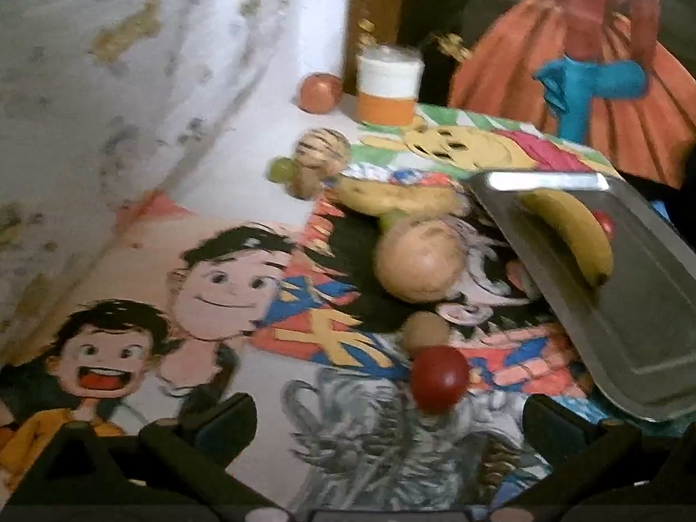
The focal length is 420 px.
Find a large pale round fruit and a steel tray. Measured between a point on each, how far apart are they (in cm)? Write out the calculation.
Large pale round fruit: at (419, 260), depth ≈ 22.7 cm
Steel tray: at (667, 312), depth ≈ 27.5 cm
Difference in the image plane ≈ 20.4 cm
Depth difference = 27.5 - 22.7 = 4.8 cm
Distance = sqrt(difference in the image plane^2 + depth difference^2) = sqrt(20.4^2 + 4.8^2) = 21.0 cm
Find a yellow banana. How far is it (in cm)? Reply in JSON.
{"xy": [577, 232], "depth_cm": 29.9}
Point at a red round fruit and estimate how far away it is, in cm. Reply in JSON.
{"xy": [440, 377], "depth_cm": 18.6}
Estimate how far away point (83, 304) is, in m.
0.209
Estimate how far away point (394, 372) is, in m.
0.211
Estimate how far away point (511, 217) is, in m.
0.357
